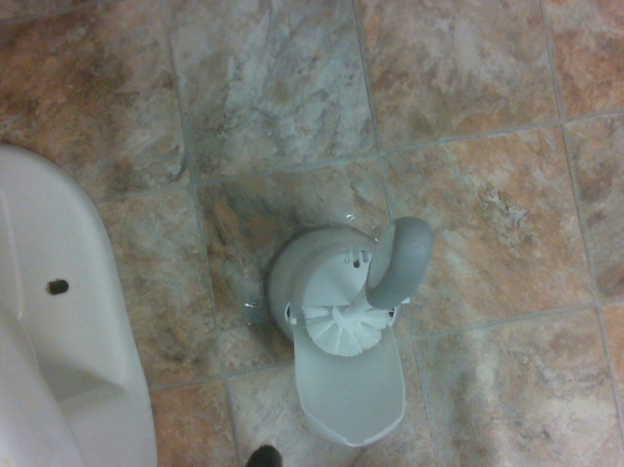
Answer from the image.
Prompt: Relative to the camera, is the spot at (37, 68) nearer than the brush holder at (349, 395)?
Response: Nope

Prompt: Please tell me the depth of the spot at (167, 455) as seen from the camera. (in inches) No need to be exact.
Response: About 26 in

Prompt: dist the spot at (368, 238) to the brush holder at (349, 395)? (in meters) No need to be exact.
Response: About 0.18 m

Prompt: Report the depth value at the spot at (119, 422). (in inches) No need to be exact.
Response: About 24 in

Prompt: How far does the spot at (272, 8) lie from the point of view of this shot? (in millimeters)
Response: About 693 mm

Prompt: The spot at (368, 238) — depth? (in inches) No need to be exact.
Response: About 27 in

